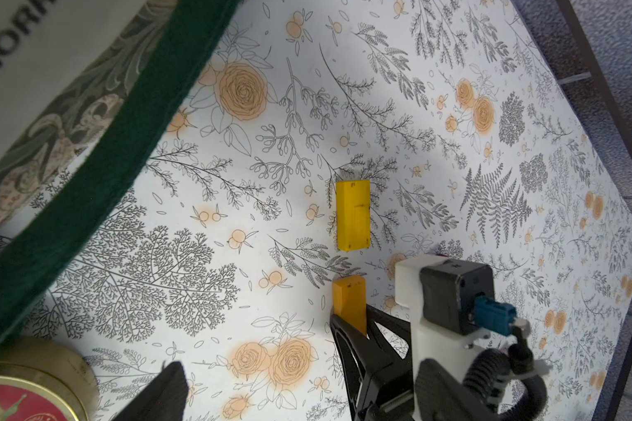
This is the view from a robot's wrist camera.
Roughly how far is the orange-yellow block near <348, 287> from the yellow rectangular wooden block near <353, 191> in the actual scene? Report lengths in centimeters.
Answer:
around 8.1 centimeters
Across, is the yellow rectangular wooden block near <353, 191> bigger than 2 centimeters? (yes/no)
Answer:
yes
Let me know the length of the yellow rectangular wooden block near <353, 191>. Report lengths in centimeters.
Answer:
around 5.8 centimeters
